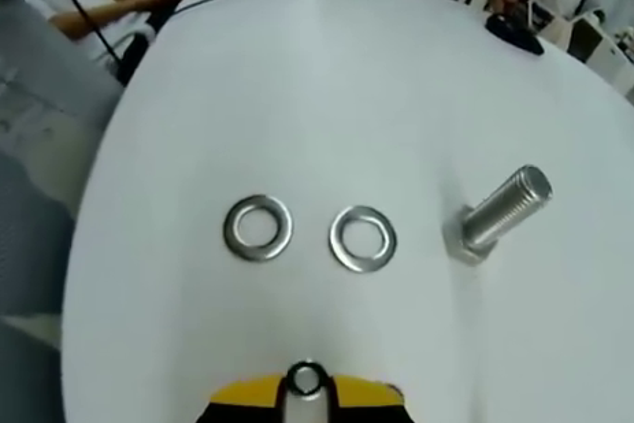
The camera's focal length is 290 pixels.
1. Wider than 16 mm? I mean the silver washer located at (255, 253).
yes
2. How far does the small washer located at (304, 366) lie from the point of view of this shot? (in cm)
12.7 cm
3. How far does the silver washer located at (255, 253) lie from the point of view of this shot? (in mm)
143 mm
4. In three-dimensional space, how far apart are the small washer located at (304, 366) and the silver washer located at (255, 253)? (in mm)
59 mm
